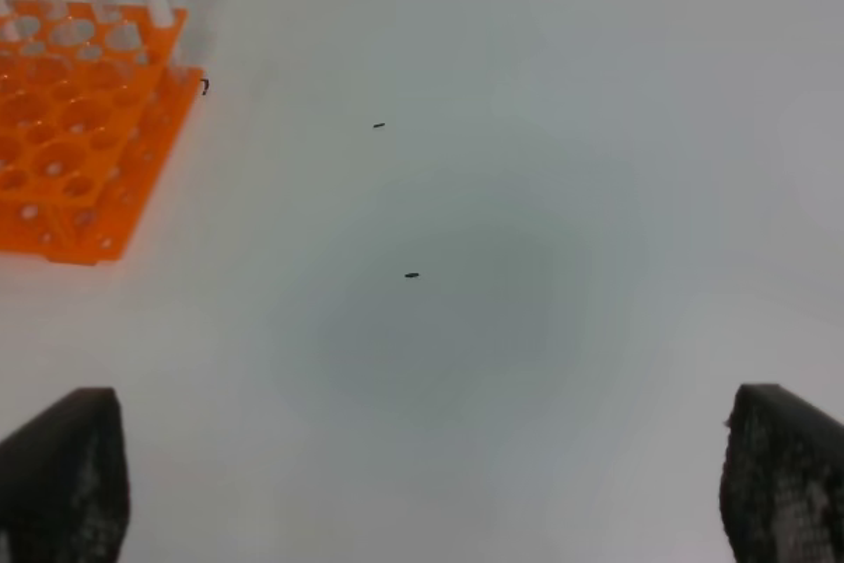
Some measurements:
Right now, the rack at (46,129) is 0.41 meters from the gripper tips.
